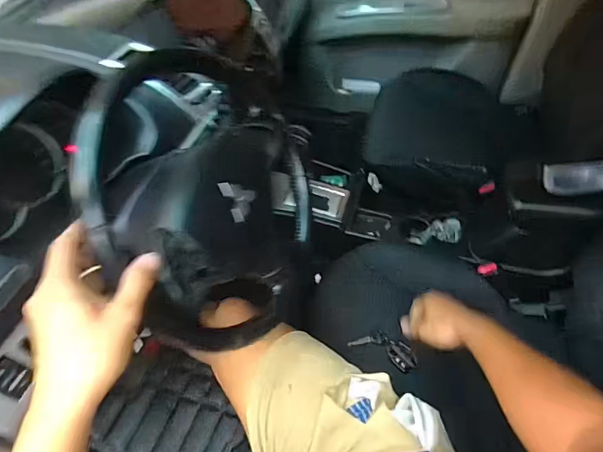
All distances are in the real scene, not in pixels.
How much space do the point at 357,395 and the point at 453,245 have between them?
1.732 ft

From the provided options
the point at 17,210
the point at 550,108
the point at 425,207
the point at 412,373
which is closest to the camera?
the point at 17,210

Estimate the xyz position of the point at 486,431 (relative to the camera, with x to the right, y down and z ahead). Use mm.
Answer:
(313, 348, 688)

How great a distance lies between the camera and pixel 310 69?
147.2cm

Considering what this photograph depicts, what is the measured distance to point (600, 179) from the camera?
742 mm

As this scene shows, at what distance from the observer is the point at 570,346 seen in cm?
76.5

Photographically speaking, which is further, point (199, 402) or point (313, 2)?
point (313, 2)

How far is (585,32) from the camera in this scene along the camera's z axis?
1.135 m

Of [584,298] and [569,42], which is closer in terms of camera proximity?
[584,298]

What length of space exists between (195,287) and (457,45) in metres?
1.271

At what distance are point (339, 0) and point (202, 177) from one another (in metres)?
1.073

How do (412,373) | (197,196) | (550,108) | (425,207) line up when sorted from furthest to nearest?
1. (550,108)
2. (425,207)
3. (412,373)
4. (197,196)

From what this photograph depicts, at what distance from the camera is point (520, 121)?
134.6 centimetres

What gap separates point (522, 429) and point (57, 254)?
482mm

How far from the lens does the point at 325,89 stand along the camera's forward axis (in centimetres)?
149.2

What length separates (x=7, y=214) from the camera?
22.63 inches

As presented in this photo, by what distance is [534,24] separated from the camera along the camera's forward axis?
1228mm

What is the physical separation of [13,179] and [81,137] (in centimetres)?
28.2

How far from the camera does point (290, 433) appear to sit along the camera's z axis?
0.554 m

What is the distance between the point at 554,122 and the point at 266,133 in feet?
3.525

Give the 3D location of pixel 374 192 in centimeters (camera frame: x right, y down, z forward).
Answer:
(21.6, -10.0, 121.2)

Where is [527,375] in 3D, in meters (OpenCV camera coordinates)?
(0.242, 0.160, 0.435)

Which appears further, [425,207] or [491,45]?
[491,45]
